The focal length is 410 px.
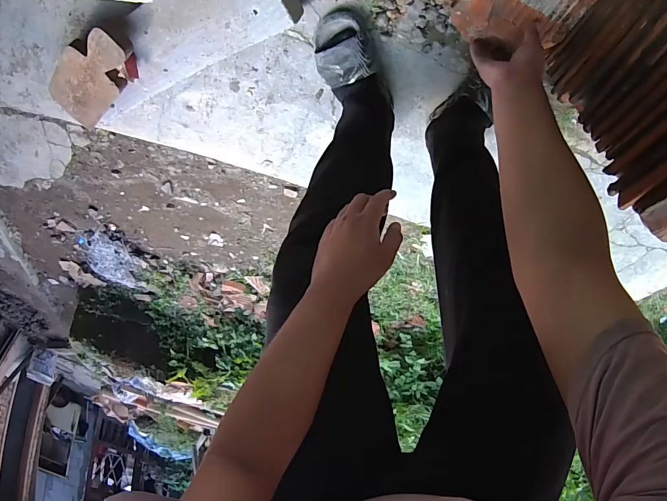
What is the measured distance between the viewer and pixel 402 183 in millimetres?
1084

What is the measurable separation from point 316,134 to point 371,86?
0.837 feet

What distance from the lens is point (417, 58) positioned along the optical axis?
30.37 inches

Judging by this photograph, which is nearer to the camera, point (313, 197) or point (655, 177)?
point (655, 177)

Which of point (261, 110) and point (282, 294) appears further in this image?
point (261, 110)

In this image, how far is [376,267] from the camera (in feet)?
1.617

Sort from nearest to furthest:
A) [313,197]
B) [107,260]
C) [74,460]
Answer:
[313,197] < [107,260] < [74,460]

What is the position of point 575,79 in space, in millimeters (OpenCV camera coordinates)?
(370, -274, 511)

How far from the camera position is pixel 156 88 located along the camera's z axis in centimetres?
80.0

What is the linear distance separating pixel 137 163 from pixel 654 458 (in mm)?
1359

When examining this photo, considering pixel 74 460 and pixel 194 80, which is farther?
pixel 74 460

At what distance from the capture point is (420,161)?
0.997m

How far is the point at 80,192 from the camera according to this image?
1.309m

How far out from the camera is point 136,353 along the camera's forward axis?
192.6cm

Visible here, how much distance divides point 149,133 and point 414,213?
2.614 feet

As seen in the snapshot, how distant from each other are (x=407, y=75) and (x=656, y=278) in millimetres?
1299

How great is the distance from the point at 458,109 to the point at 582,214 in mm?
503

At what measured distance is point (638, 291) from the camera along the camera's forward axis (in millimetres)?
1330

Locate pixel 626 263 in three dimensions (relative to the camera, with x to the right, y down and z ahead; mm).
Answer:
(1071, 40, 1210)

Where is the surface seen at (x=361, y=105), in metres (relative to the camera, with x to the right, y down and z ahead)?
(0.048, -0.273, 0.733)

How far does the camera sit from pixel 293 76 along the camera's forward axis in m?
0.841

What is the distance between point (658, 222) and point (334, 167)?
50.8 centimetres

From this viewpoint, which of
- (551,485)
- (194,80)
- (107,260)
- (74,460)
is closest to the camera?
(551,485)
